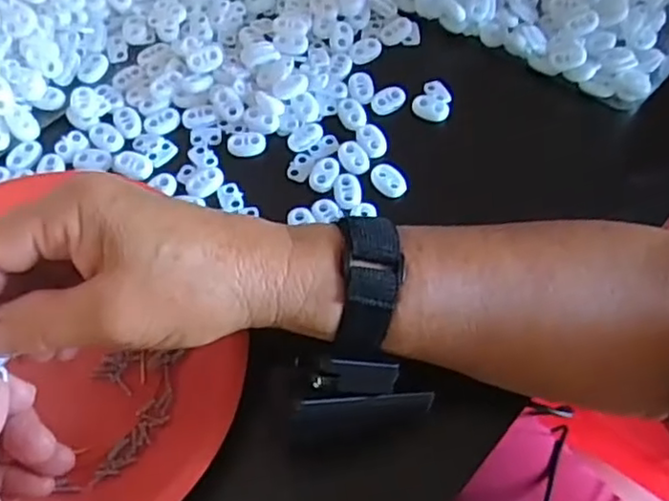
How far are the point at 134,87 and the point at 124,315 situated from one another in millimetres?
217

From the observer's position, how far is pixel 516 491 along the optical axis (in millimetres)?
376

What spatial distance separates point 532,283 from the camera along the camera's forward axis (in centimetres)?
27.3

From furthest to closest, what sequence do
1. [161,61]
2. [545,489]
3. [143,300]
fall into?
[161,61] → [545,489] → [143,300]

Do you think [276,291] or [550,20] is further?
[550,20]

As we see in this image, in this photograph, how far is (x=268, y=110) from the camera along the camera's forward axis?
39.1 centimetres

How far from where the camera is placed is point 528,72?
0.42 metres

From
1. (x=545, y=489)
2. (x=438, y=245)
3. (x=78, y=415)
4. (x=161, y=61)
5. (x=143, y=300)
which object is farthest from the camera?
(x=161, y=61)

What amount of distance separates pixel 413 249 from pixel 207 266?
3.39 inches

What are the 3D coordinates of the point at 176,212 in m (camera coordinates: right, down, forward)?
(-0.061, -0.015, 0.252)

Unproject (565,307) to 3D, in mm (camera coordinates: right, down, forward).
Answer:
(97, 24, 272)

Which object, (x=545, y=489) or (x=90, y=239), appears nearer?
(x=90, y=239)

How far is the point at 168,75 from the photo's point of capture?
403mm

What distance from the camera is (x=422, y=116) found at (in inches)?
15.75

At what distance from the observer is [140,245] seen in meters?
0.24

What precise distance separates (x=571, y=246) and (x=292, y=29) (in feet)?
0.76

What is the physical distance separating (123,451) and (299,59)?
0.827 feet

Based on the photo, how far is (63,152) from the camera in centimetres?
38.4

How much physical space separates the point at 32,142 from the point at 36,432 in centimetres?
19.0

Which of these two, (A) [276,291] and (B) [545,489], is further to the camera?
(B) [545,489]

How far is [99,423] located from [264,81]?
0.711ft

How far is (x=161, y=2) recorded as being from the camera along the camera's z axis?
1.370ft

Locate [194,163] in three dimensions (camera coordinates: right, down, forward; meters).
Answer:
(-0.083, -0.052, 0.385)
